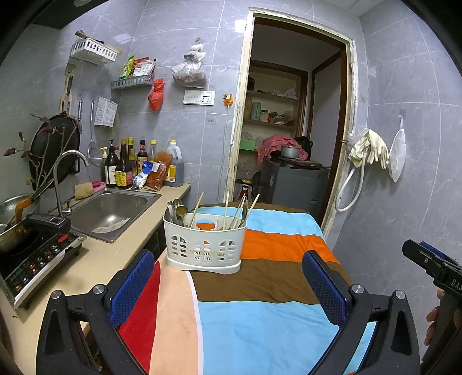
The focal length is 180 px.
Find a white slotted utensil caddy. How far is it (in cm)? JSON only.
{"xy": [193, 249], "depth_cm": 37.5}
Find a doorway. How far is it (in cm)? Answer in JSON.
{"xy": [296, 93], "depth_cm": 189.2}
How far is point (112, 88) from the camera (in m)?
0.721
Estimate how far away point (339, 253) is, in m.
1.053
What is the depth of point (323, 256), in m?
0.498
